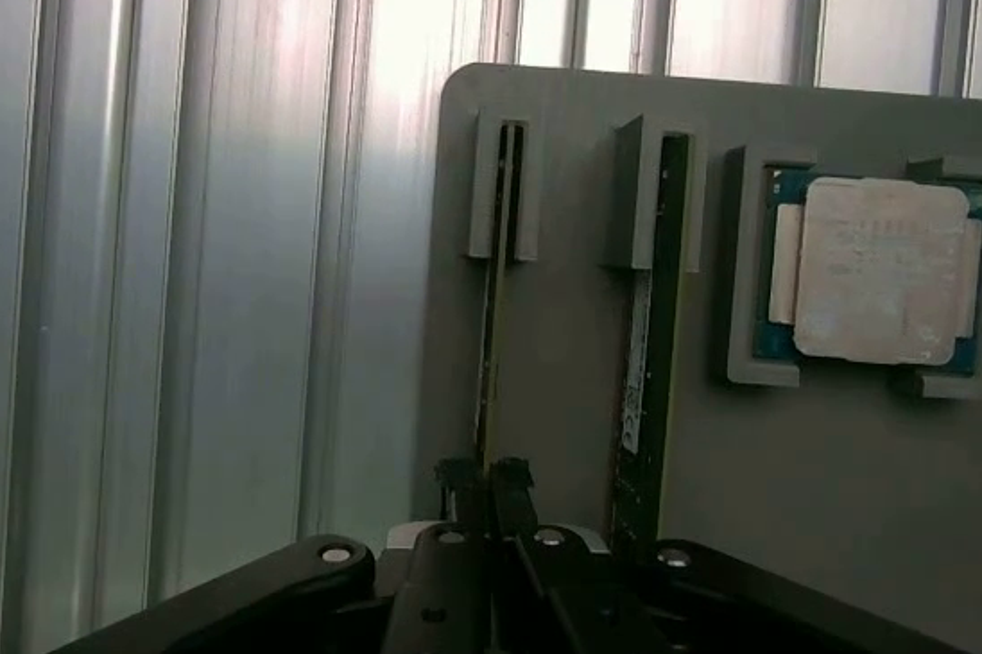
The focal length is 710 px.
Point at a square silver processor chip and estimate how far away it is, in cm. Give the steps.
Location: (878, 267)
Endpoints: (877, 362), (896, 180)
Size in pixels = √((896 − 877)² + (362 − 180)²) = 183 px
True size ≈ 4.3 cm
Depth = focal length × true size / size in pixels = 710 × 4.3 / 183 = 16.7 cm
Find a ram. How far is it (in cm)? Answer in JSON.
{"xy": [499, 267], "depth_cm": 17.2}
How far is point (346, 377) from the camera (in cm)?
18.7
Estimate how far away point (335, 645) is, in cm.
9.0
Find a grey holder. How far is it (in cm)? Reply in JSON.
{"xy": [524, 214], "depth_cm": 16.6}
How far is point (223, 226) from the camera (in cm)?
18.8
